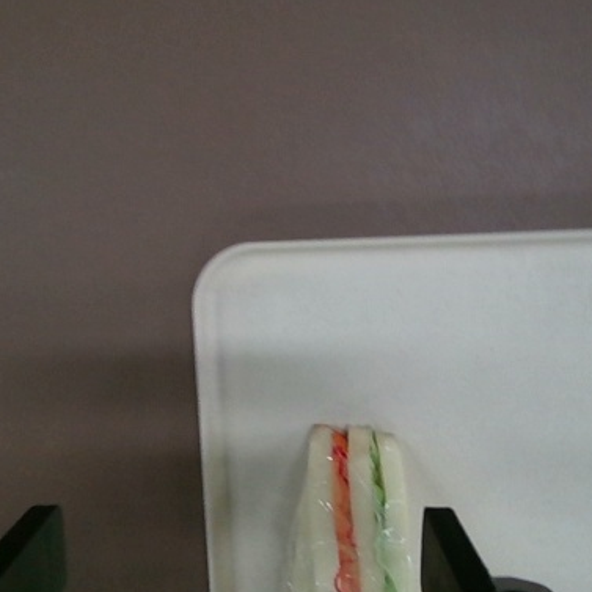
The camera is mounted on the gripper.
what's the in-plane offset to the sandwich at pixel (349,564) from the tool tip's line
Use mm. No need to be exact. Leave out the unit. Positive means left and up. -39, -81
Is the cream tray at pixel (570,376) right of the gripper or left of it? right
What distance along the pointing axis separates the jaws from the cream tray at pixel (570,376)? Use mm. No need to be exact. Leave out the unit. 154
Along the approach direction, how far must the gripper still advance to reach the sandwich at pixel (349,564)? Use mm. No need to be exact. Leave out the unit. 108
